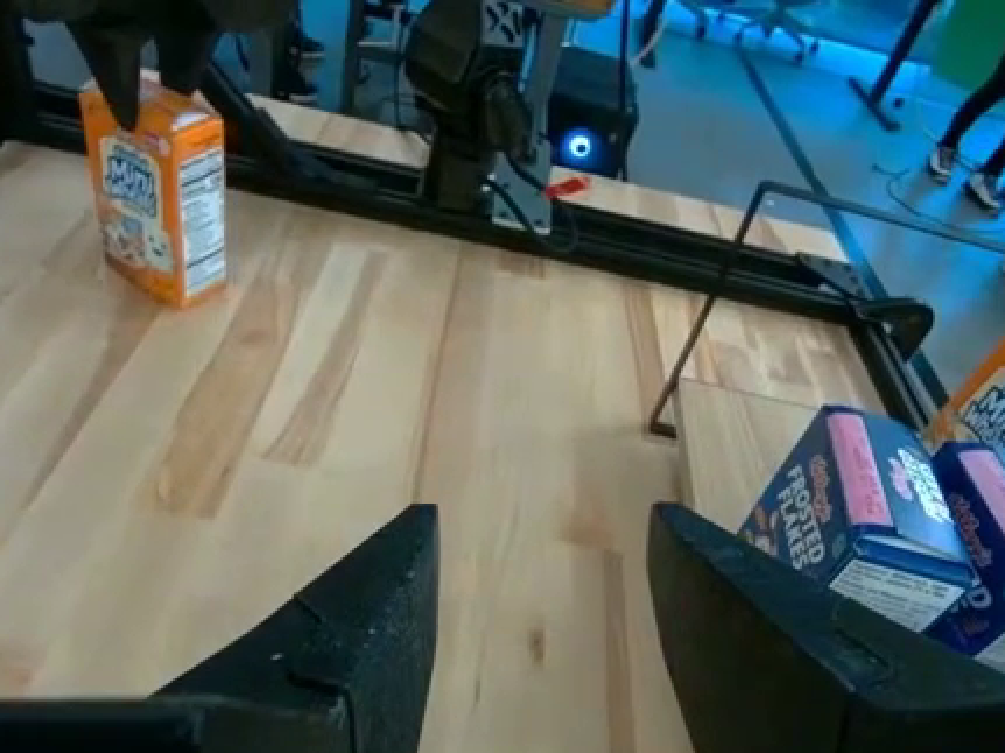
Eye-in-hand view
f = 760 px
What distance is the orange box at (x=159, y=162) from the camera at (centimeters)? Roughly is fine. roughly 44 centimeters
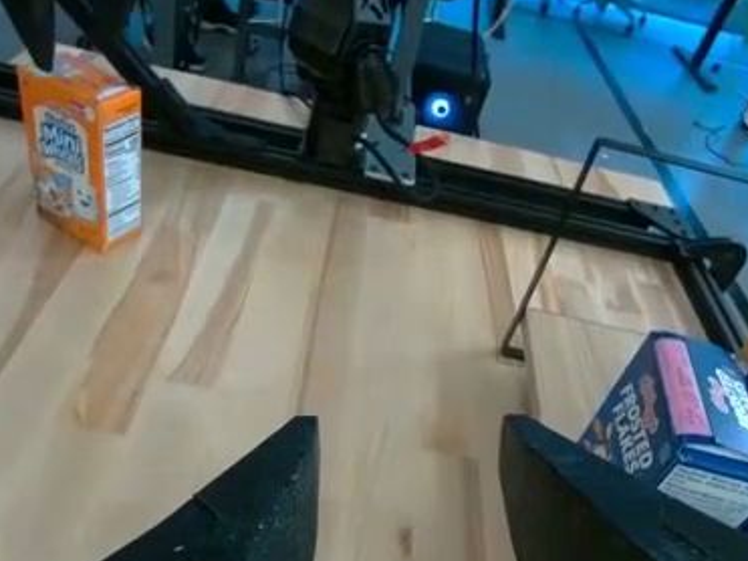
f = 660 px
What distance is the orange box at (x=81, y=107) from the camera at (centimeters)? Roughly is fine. roughly 44 centimeters
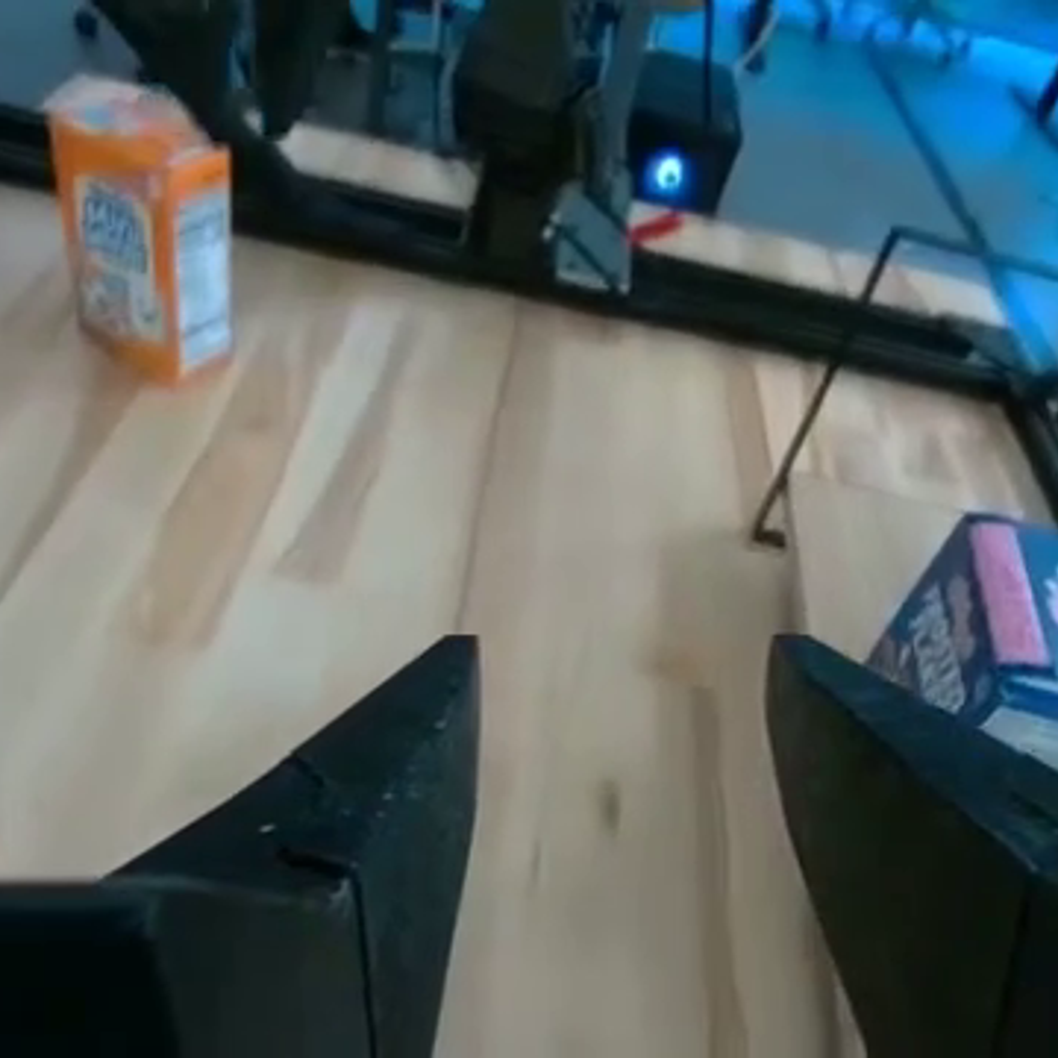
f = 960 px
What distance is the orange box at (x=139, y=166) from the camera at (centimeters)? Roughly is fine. roughly 44 centimeters
